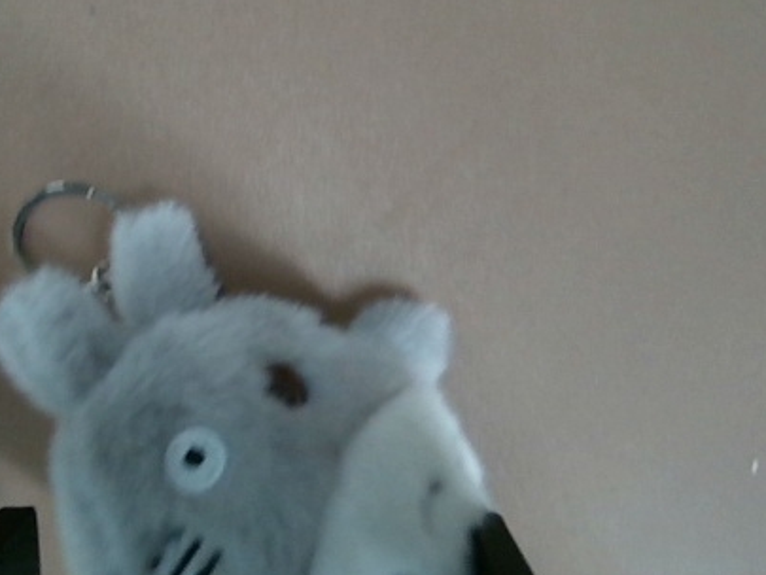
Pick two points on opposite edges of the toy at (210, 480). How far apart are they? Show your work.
Physical size ≈ 8.2 cm
Edge pixels: (57, 517), (458, 423)
Size in the image = √((458 − 57)² + (517 − 423)²) = 412 px
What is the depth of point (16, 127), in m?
0.14
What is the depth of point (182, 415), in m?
0.14
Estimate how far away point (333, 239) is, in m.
0.17
